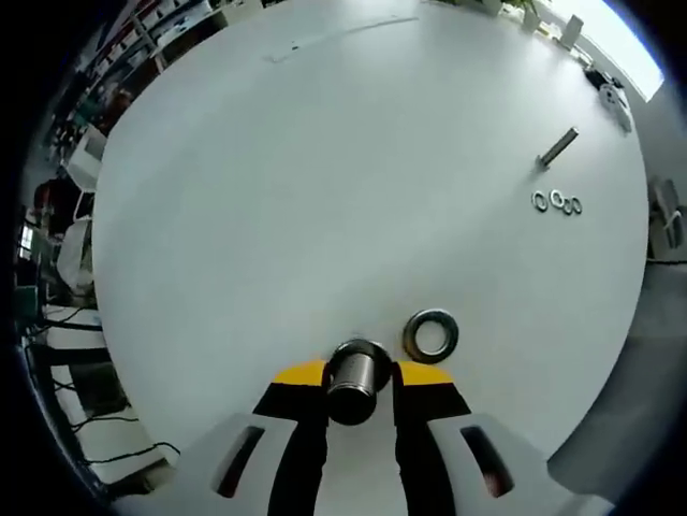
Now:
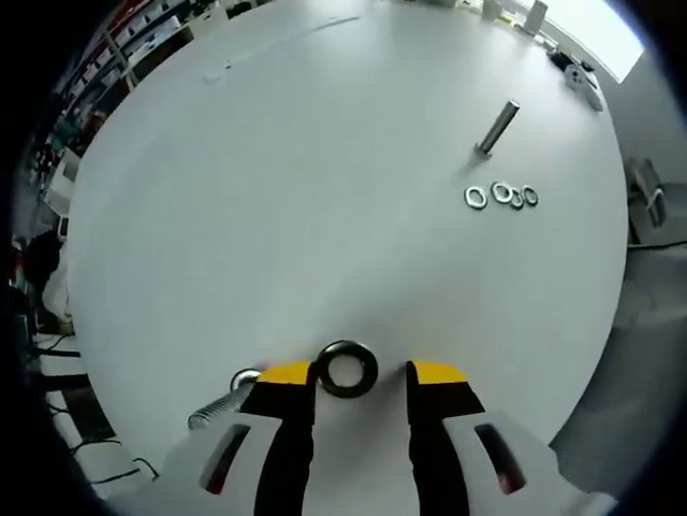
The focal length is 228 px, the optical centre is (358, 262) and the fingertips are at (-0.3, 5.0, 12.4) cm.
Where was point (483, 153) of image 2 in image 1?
[544, 164]
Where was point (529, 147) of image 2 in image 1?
[574, 161]
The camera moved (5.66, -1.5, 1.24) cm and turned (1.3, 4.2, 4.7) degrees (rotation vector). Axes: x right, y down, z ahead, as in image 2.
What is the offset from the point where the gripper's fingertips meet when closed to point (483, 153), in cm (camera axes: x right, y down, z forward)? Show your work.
In image 1: (544, 164)
Lens distortion: too large to triangulate
Depth by eye ≈ 15.7 cm
Right of the camera ≈ 10.8 cm
Down from the camera ≈ -9.4 cm
From the fingertips = (right, down, depth) - fingertips = (10.8, -9.4, 15.7) - (-0.3, 5.0, 12.4) = (11.1, -14.4, 3.3) cm
Between the fingers? no
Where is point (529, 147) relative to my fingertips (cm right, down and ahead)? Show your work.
In image 1: (574, 161)
Lens distortion: too large to triangulate
Depth by eye ≈ 16.2 cm
Right of the camera ≈ 17.7 cm
Down from the camera ≈ -11.9 cm
From the fingertips = (right, down, depth) - fingertips = (17.7, -11.9, 16.2) - (-0.3, 5.0, 12.4) = (18.0, -16.9, 3.8) cm
Between the fingers? no
